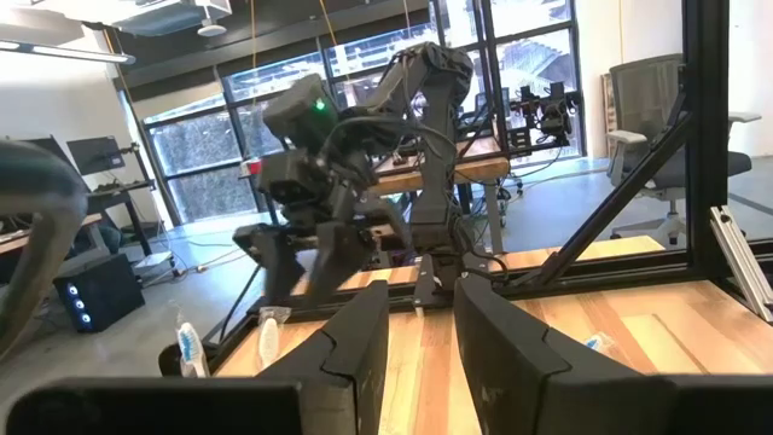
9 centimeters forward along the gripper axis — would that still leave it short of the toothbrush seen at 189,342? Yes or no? yes
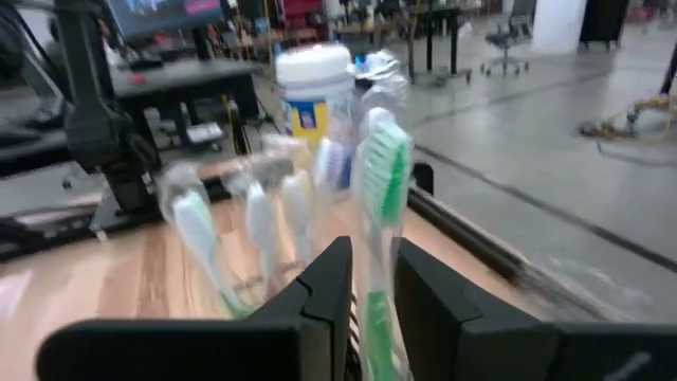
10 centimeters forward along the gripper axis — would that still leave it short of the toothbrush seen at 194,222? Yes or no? no
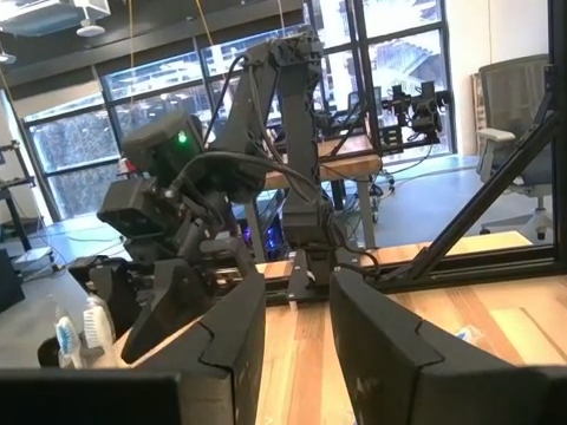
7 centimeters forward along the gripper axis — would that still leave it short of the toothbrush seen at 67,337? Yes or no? yes
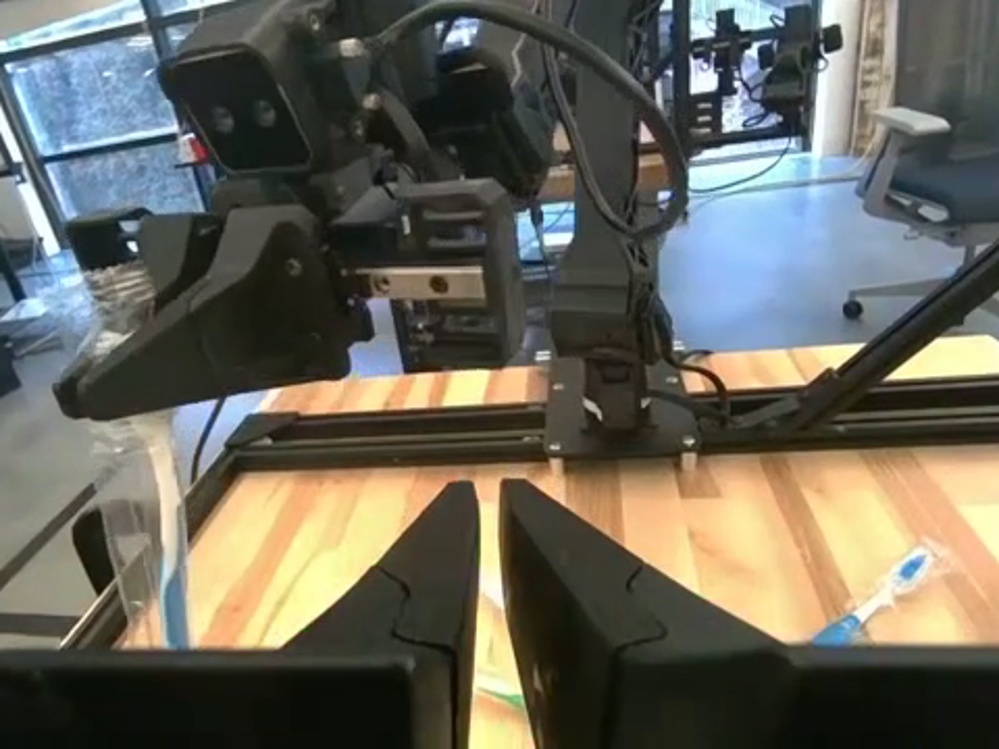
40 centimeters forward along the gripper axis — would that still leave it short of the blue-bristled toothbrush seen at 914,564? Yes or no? no
